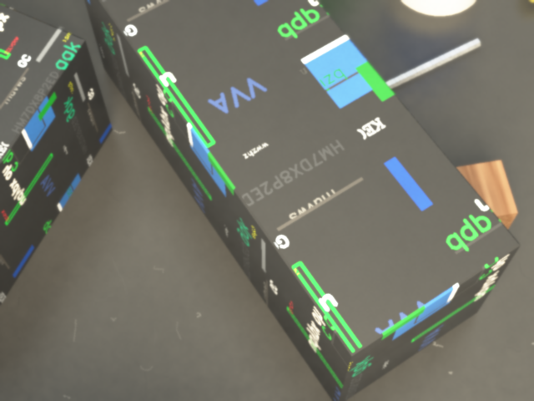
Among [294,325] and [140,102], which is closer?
[294,325]

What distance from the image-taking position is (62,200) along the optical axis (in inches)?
15.69

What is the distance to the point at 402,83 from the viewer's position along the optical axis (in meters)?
0.428

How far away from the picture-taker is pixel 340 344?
12.06 inches

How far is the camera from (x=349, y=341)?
302 mm

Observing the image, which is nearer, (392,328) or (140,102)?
(392,328)

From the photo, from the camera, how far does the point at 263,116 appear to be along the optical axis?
1.106 feet

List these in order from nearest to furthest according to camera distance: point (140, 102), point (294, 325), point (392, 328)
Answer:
1. point (392, 328)
2. point (294, 325)
3. point (140, 102)

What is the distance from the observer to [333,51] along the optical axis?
1.145 ft

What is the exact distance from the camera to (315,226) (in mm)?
319

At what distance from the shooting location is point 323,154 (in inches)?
13.02

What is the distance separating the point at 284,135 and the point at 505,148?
0.129 meters

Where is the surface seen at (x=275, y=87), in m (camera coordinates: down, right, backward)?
(-0.041, 0.003, -0.342)

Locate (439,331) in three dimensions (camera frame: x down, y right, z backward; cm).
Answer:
(5.1, 6.7, -36.4)

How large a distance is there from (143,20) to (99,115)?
0.059m

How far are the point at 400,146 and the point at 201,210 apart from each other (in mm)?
105

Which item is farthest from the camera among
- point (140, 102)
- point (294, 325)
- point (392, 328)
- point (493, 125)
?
point (493, 125)

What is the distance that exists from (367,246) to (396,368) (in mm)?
79

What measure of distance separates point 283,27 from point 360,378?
134mm

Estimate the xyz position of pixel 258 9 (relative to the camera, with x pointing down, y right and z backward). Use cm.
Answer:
(-7.3, -0.3, -35.7)

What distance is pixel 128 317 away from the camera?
0.383m

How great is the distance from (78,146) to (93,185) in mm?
24

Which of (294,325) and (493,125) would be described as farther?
(493,125)
